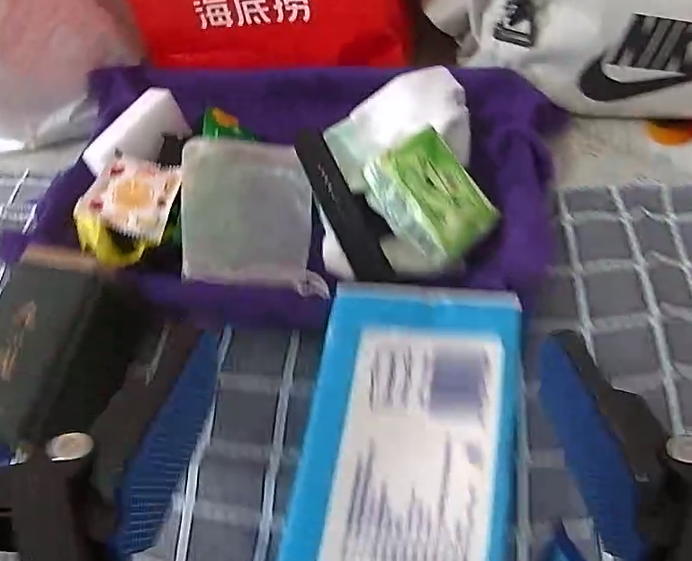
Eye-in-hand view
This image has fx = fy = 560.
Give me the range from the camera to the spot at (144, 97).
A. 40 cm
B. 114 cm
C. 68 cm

A

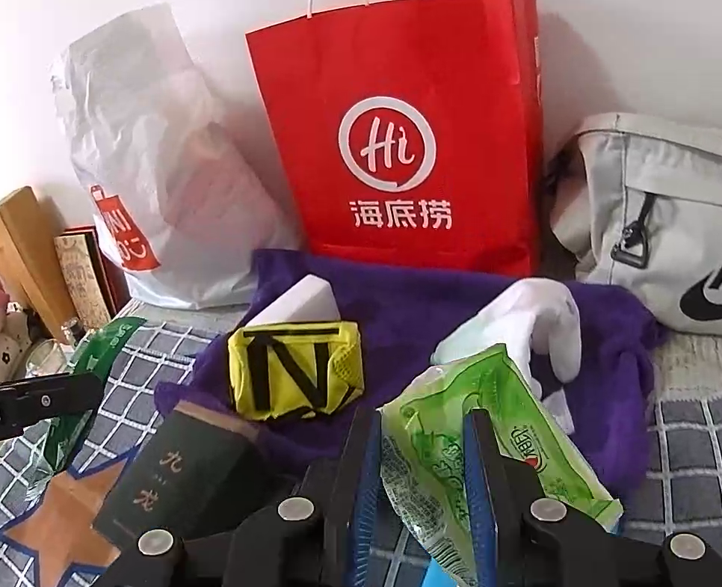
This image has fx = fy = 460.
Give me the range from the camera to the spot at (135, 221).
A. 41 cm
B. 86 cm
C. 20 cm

A

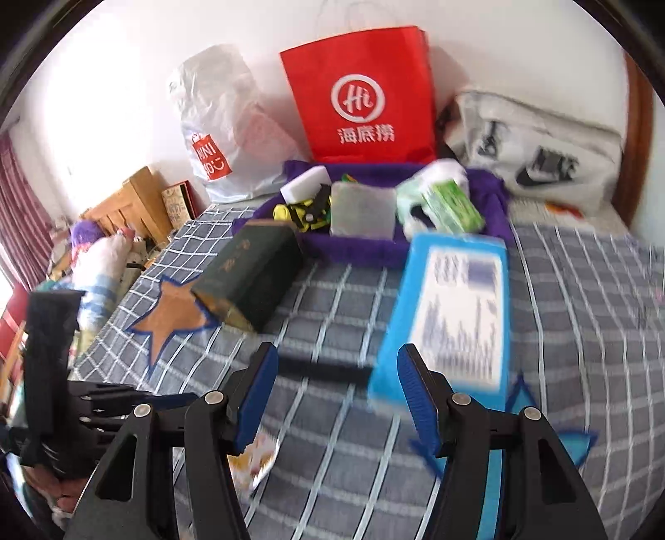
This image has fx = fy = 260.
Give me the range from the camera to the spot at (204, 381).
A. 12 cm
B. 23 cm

B

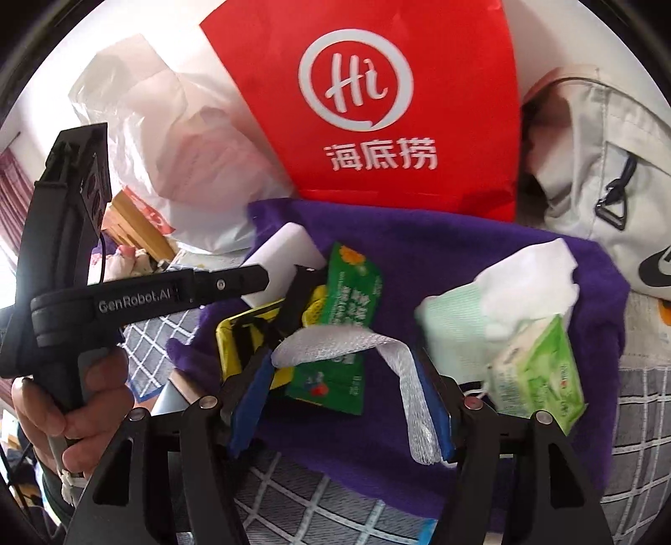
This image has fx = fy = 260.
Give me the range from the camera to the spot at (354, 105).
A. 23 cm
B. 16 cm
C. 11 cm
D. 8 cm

B

